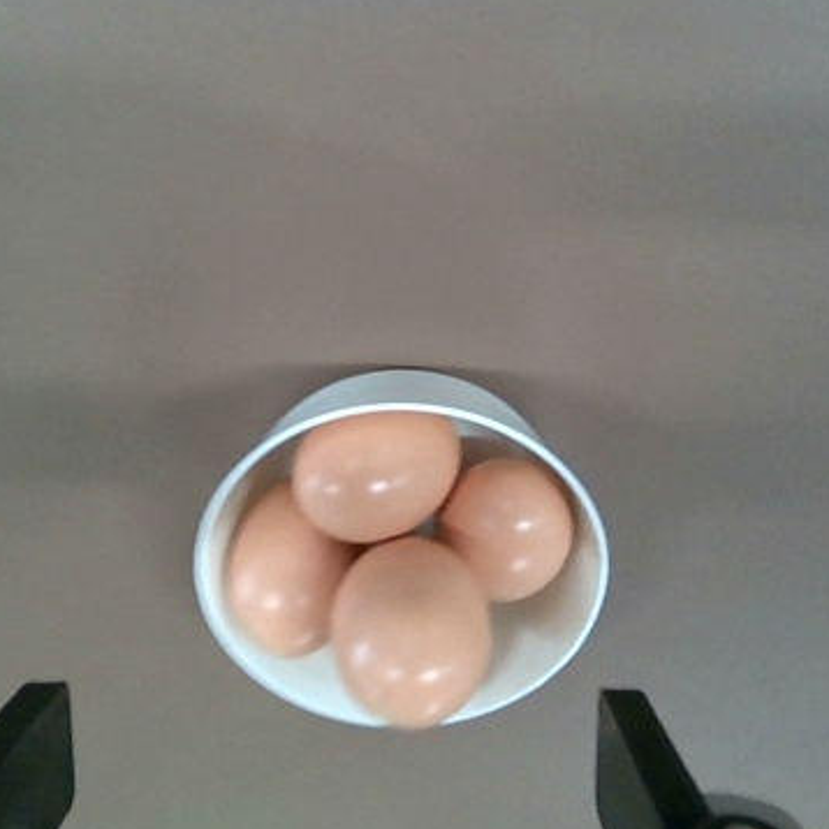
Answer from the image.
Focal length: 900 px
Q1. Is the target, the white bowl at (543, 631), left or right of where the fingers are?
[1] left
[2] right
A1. [2]

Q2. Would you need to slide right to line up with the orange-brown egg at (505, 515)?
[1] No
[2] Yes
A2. [2]

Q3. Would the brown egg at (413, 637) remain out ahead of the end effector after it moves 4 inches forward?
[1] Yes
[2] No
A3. [2]

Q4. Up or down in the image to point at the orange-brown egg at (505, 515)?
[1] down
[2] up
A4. [2]

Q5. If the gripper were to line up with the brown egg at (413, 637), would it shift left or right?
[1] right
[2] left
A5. [1]

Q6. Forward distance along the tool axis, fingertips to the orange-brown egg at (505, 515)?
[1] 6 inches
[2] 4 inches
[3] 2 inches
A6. [2]

